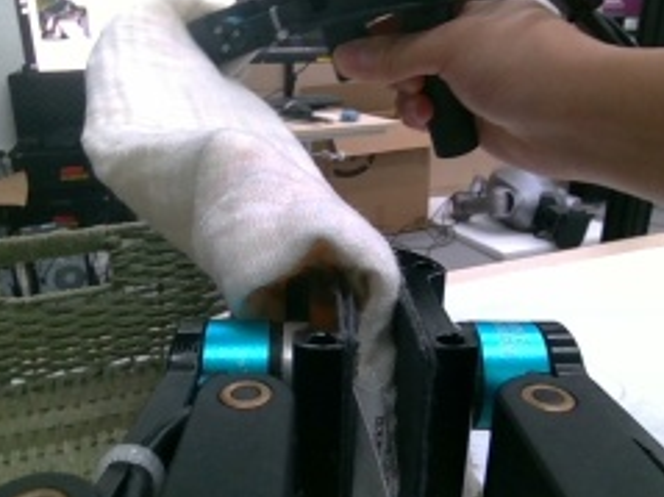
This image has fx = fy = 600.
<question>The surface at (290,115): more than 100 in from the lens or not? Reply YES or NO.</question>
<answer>NO</answer>
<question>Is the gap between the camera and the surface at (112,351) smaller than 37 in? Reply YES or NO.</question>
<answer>YES</answer>
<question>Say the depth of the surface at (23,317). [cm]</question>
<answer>42.7 cm</answer>
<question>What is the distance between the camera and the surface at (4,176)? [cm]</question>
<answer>277.9 cm</answer>
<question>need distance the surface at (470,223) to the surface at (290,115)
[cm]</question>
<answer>128.1 cm</answer>
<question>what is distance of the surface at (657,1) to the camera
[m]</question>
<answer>1.351 m</answer>
